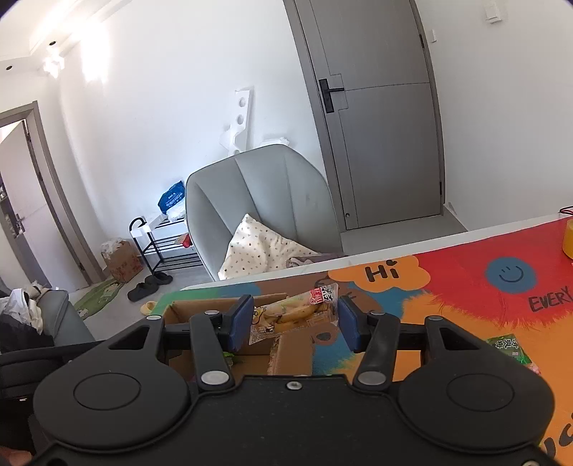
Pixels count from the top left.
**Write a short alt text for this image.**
Robot gripper holding a packet over a box on a colourful tabletop in a white-walled room.

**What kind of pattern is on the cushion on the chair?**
Small dark specks on cream

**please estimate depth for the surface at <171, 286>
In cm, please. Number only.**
184.2

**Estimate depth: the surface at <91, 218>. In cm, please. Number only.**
203.6

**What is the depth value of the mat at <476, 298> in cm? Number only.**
29.1

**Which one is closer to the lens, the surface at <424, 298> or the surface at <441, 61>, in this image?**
surface at <424, 298>

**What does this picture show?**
A black gripper holds a shiny, colourful packet above an open brown box on a brightly coloured table, with a grey chair and a grey door behind.

